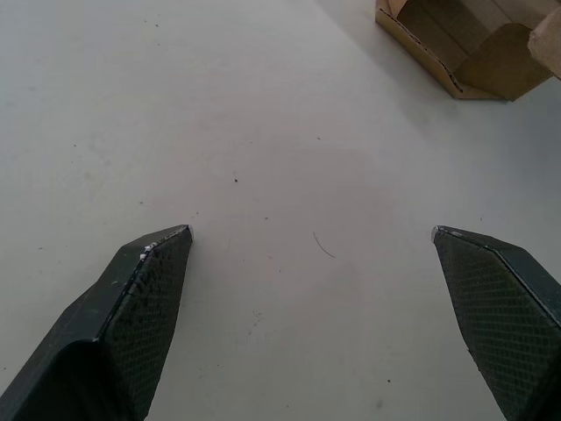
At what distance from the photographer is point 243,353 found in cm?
9.6

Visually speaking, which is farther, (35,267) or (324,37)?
(324,37)

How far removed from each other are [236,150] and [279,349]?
68 millimetres

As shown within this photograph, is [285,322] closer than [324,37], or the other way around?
[285,322]

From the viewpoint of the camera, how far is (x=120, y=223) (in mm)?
101

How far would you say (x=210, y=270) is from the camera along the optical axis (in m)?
0.102

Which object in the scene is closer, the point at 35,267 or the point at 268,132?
the point at 35,267

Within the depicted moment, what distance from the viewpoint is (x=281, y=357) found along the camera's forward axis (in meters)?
0.099

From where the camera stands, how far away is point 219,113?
127mm

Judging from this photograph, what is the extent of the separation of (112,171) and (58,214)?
0.020 meters

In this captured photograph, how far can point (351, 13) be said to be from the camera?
18.9 centimetres

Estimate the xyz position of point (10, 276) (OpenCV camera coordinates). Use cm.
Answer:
(-6.9, 1.7, 8.7)

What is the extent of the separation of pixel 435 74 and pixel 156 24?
14.4 centimetres

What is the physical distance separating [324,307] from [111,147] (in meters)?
0.084

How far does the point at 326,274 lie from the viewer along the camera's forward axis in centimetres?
11.5

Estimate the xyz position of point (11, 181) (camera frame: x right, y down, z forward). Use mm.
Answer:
(-76, -8, 96)

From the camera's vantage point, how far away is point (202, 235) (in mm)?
107

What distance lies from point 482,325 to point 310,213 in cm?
6.3

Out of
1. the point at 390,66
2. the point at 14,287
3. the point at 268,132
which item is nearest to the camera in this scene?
the point at 14,287

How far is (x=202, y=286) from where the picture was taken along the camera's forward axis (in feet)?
0.318

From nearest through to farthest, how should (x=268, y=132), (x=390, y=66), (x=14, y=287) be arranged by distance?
(x=14, y=287)
(x=268, y=132)
(x=390, y=66)

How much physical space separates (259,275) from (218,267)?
1.3 cm

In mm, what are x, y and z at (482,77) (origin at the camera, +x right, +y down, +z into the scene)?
(114, -75, 193)
